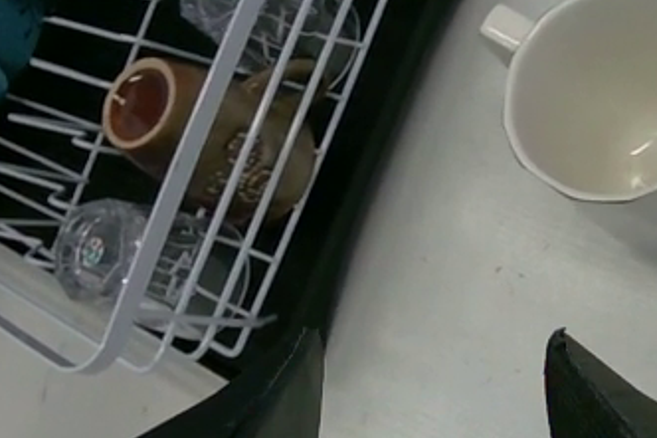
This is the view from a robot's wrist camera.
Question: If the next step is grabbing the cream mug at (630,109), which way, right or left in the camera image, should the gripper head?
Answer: right

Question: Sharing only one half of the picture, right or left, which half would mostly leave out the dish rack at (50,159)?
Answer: right

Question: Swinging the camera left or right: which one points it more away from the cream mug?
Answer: left

